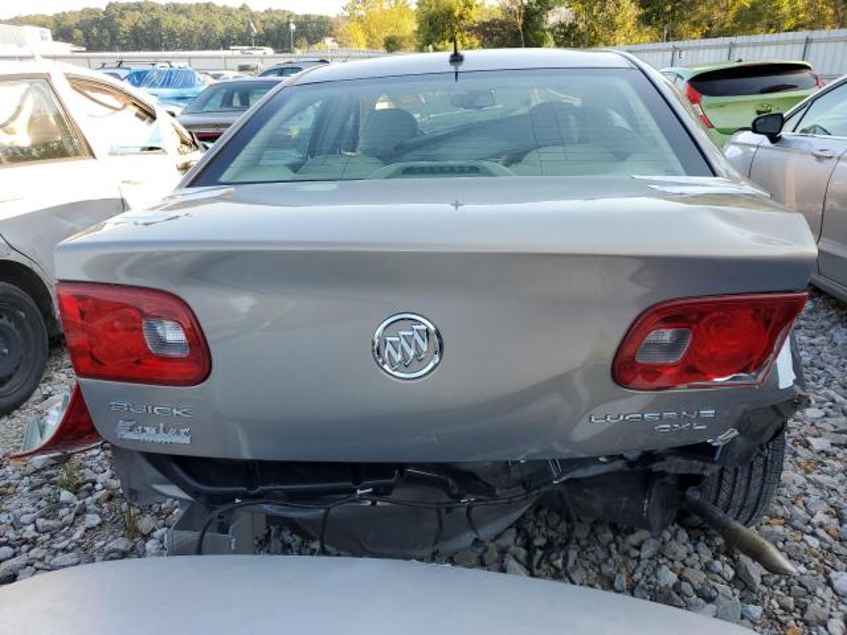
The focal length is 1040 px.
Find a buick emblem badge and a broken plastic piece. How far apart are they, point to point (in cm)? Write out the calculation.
Buick emblem badge: at (408, 347), depth ≈ 201.1 cm
Broken plastic piece: at (60, 429), depth ≈ 238.5 cm
Offset across the image ≈ 83.1 cm
Depth offset = 238.5 - 201.1 = 37.4 cm
Straight-line distance = √(offset across the image² + depth offset²) = √(83.1² + 37.4²) = 91.1 cm
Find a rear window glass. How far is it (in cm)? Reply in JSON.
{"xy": [461, 128], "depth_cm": 298.0}
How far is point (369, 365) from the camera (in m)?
2.023
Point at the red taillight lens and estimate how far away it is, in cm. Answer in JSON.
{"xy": [706, 341], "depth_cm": 204.4}
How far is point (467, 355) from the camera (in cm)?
200.9
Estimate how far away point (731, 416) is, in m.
2.103
